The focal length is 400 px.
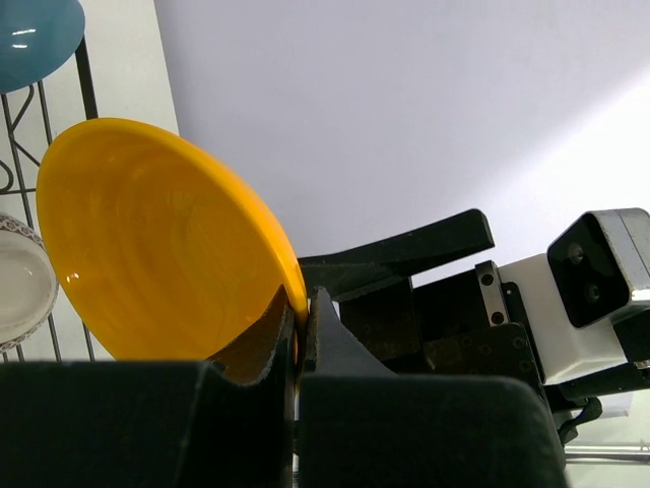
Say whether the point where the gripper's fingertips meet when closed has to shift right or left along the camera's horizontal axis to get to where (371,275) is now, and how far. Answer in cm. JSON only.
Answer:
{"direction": "right", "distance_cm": 3.0}

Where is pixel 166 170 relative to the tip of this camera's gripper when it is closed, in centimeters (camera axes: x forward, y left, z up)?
(0.4, 5.5, 4.7)

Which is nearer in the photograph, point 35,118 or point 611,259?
point 611,259

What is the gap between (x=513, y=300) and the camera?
0.194 meters

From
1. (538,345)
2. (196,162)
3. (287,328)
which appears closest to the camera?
(287,328)

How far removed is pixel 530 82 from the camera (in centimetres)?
63.3

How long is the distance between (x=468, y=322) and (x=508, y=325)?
2.9cm

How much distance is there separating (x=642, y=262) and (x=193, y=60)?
71.1cm

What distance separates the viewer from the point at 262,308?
161 mm

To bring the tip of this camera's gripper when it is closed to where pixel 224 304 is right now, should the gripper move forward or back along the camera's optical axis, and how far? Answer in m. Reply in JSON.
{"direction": "forward", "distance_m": 0.026}

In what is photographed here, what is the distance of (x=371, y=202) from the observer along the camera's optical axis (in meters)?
0.721

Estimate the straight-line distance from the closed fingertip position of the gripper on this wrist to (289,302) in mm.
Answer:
29

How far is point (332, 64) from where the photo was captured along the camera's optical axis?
0.658 m

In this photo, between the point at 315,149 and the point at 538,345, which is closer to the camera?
the point at 538,345

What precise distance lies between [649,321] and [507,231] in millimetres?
597

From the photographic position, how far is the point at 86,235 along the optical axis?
0.569ft

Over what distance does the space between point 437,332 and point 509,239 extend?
57.3 cm

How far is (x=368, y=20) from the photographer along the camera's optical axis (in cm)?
63.2

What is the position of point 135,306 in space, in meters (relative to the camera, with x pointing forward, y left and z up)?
(0.184, 0.087, -0.028)

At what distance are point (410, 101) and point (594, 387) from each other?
21.69 inches

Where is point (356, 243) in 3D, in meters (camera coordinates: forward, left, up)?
(0.745, -0.062, 0.006)

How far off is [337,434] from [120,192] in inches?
6.45

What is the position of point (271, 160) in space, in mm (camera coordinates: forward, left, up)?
(717, 93, 156)

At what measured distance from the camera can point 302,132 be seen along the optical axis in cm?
69.7

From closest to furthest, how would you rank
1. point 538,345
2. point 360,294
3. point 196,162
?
point 196,162, point 538,345, point 360,294

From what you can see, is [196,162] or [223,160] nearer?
[196,162]

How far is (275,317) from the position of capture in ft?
0.351
